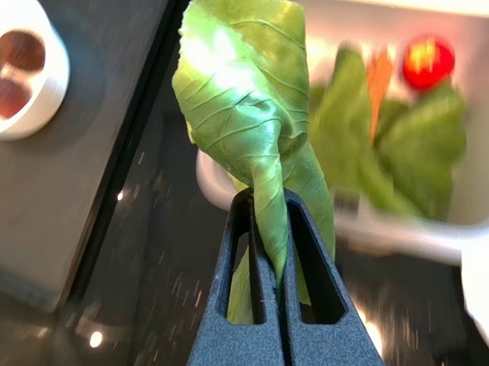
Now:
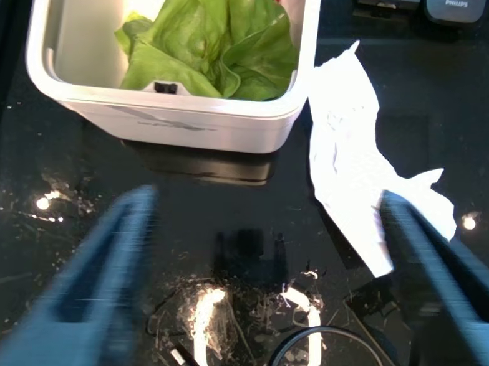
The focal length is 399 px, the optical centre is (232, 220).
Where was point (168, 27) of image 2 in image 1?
[331, 107]
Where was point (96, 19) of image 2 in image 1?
hidden
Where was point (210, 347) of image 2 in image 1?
out of view
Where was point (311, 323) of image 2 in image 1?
out of view
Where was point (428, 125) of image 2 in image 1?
out of view
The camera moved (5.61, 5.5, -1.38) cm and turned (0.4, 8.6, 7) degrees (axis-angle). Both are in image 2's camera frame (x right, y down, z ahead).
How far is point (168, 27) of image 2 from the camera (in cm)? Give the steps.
In image 1: (331, 107)
Lens distortion: small
Without the rotation = (331, 107) rotated by (-0.4, -8.6, -7) degrees = (255, 105)
Shift in x = 255 − 168 = 87 px
Pixels from centre = 255 − 232 = 23 px
Depth = (focal length × move right − pixels from centre × move ahead) / shift = (399 × 5.61 − 23 × (-1.38)) / 87 = (2238.39 − (-31.74)) / 87 = 2270.13 / 87 = 26.1 cm
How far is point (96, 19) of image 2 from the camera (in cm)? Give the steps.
In image 1: hidden, so can't triangulate
Depth ≈ 25.5 cm
